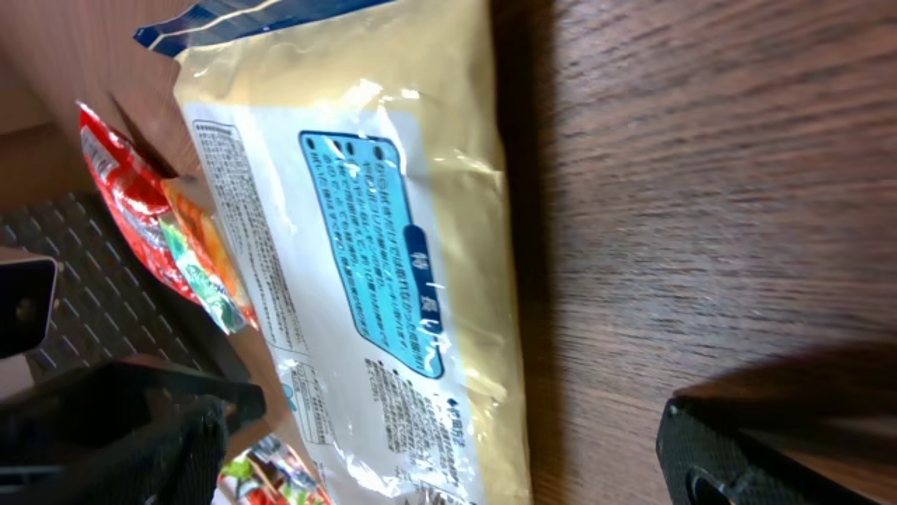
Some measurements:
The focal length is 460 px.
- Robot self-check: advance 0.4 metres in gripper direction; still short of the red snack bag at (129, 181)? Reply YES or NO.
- NO
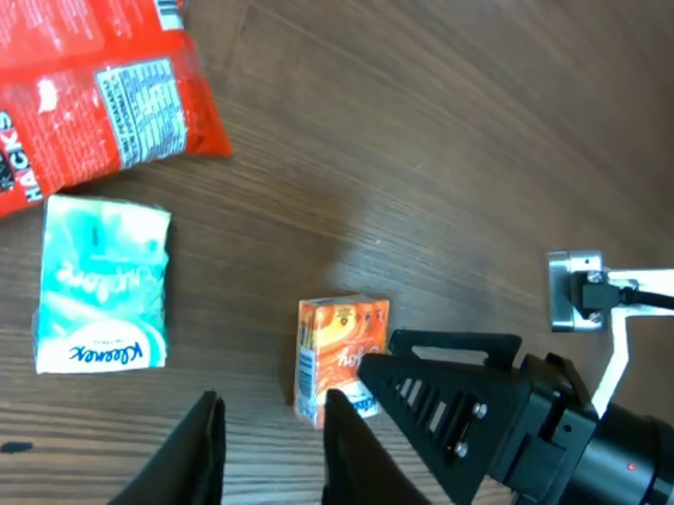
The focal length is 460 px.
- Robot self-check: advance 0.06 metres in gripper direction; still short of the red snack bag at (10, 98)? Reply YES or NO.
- YES
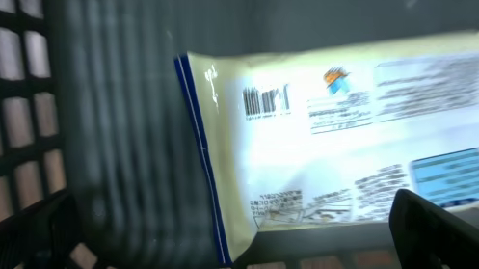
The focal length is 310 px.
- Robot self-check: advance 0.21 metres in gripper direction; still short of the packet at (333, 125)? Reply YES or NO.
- NO
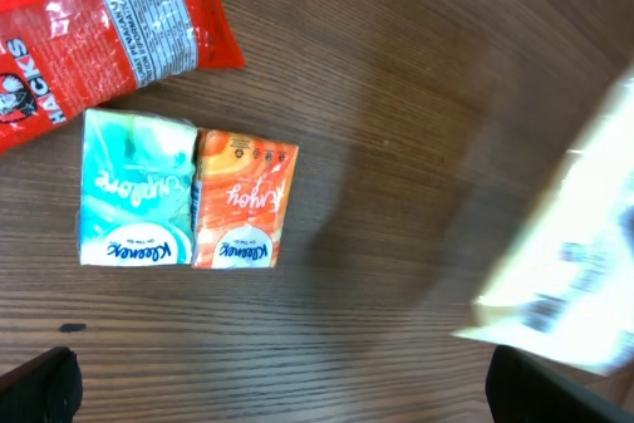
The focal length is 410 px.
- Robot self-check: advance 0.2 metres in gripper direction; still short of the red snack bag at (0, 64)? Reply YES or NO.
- NO
